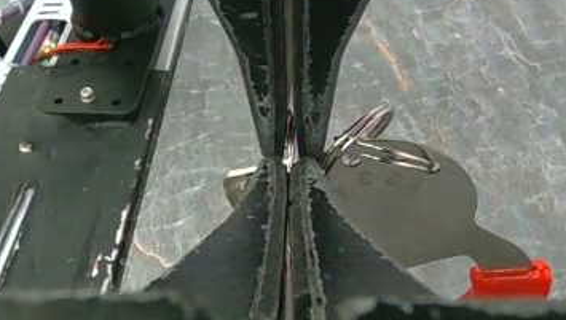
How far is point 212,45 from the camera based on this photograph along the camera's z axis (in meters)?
0.515

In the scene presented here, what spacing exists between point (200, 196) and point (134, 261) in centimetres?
5.5

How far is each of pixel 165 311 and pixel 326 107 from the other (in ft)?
0.339

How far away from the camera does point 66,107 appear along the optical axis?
0.468m

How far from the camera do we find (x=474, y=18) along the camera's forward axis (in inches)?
20.51

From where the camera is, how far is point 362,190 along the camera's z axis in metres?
0.153

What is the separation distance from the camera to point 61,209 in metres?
0.419

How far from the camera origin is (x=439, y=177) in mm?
153

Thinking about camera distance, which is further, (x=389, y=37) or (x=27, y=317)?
(x=389, y=37)

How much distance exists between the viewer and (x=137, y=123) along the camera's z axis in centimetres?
46.4

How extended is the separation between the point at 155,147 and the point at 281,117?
1.062 ft

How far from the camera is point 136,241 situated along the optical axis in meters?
0.405

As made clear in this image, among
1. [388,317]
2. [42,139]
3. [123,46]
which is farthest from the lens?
[123,46]

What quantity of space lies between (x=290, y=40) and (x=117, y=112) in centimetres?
36.0

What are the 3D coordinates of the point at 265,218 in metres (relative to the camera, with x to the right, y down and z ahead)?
(-0.003, 0.009, 0.109)

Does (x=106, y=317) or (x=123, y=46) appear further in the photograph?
(x=123, y=46)

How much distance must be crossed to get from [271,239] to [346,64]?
0.405 m

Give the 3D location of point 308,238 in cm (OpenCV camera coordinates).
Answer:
(0.4, 1.1, 10.1)

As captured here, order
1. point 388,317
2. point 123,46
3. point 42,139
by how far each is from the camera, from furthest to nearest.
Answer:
point 123,46 → point 42,139 → point 388,317

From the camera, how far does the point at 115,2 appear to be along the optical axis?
0.480 m

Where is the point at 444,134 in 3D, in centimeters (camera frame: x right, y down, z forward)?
(10.5, -1.7, 44.5)

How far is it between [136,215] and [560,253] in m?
0.244

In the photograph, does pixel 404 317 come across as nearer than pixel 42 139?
Yes
